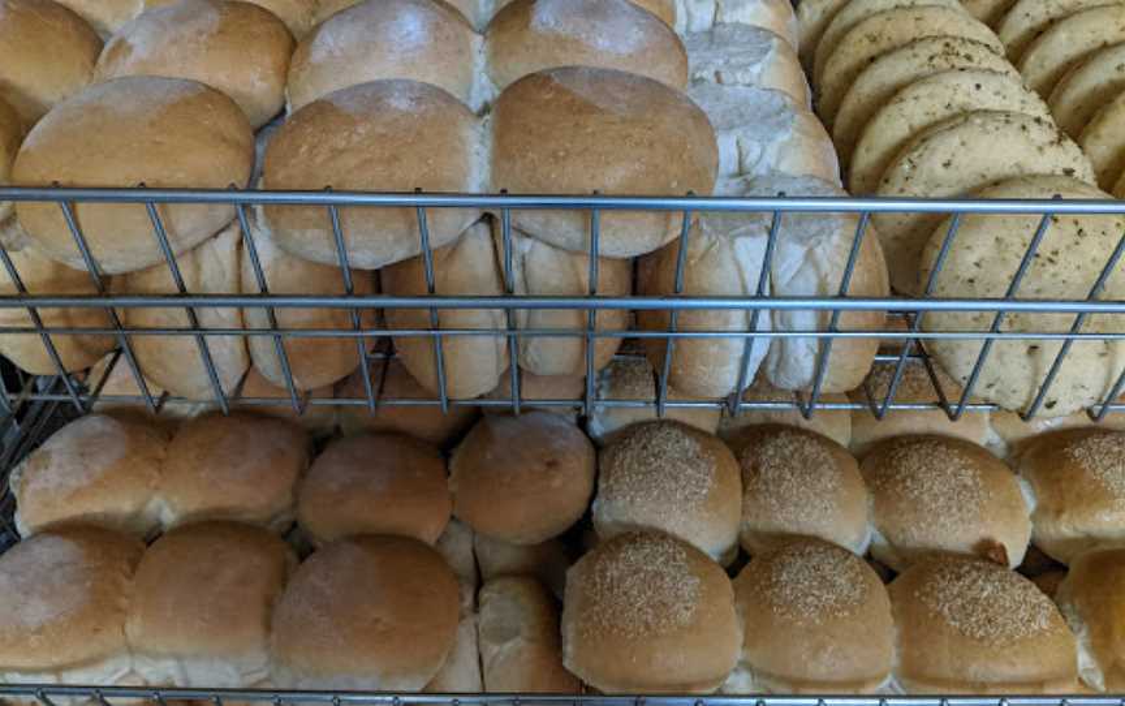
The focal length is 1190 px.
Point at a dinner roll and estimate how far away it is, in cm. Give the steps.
Position in the image: (600, 153)
Edges: (494, 134), (715, 171)
Size in the image = sqrt((715 - 494)^2 + (171 - 134)^2) = 224 px
True size ≈ 9.2 cm
Distance from the camera = focal length * true size / size in the image = 1190 * 9.2 / 224 = 48.9 cm
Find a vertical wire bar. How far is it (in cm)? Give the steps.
Position in the image: (353, 309)
Edges: (330, 189), (374, 410)
Size in the image = sqrt((374 - 330)^2 + (410 - 189)^2) = 225 px
True size ≈ 9.2 cm
Distance from the camera = focal length * true size / size in the image = 1190 * 9.2 / 225 = 48.7 cm
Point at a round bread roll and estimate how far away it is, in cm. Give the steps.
Position in the image: (134, 156)
Edges: (17, 214), (246, 123)
Size in the image = sqrt((246 - 17)^2 + (214 - 123)^2) = 246 px
True size ≈ 10.2 cm
Distance from the camera = focal length * true size / size in the image = 1190 * 10.2 / 246 = 49.3 cm
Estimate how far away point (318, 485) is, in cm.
66.0
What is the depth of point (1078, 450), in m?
0.67
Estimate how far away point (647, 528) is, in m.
0.64
